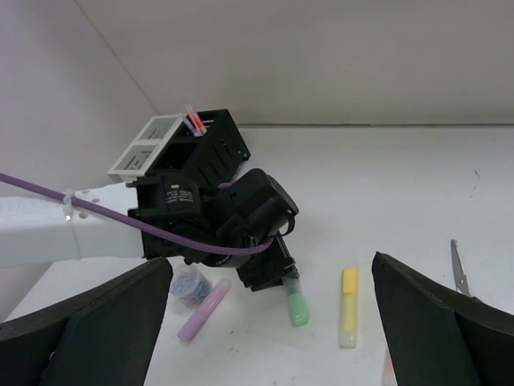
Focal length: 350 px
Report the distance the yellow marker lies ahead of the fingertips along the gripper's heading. Approximately 6.8 inches.
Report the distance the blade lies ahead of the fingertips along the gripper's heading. Approximately 6.2 inches.
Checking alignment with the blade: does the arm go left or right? Right.
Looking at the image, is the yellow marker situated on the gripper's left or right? Right.
